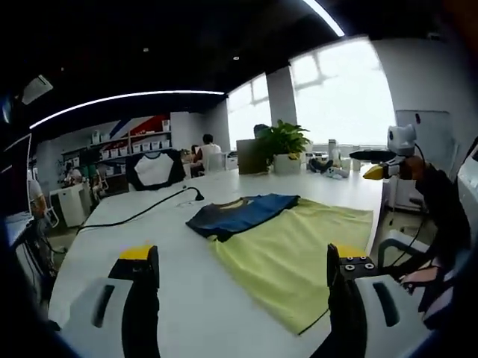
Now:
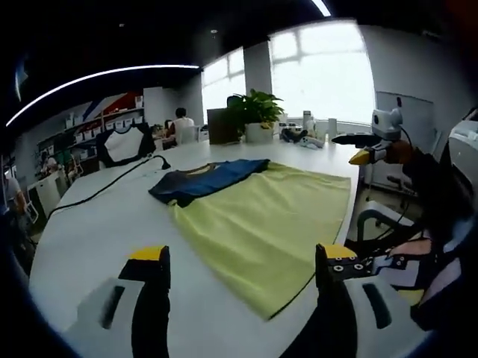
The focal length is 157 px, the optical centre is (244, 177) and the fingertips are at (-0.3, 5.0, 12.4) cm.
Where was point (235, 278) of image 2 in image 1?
[271, 304]
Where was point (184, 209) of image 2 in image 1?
[224, 244]
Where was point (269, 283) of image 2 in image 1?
[299, 306]
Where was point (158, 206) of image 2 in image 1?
[198, 240]
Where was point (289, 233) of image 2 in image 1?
[316, 266]
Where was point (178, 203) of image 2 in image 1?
[219, 239]
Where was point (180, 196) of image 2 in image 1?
[219, 232]
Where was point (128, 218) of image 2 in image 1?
[168, 249]
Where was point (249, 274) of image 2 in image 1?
[283, 301]
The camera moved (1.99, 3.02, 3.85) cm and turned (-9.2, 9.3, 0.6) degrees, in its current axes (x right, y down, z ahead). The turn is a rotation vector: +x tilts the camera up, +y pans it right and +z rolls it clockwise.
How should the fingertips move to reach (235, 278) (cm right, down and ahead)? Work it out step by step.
Same point in image 1: (271, 304)
Lens distortion: too large to triangulate
Estimated depth ≈ 13.9 cm
Right of the camera ≈ -0.9 cm
Down from the camera ≈ 10.6 cm
Offset = (right, down, depth) − fingertips = (-0.9, 10.6, 13.9) − (-0.3, 5.0, 12.4) = (-0.6, 5.6, 1.5) cm
Between the fingers? no
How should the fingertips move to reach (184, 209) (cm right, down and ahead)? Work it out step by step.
Same point in image 1: (224, 244)
Lens distortion: too large to triangulate
Estimated depth ≈ 26.4 cm
Right of the camera ≈ -10.9 cm
Down from the camera ≈ 5.9 cm
Offset = (right, down, depth) − fingertips = (-10.9, 5.9, 26.4) − (-0.3, 5.0, 12.4) = (-10.6, 0.9, 14.0) cm
Between the fingers? no
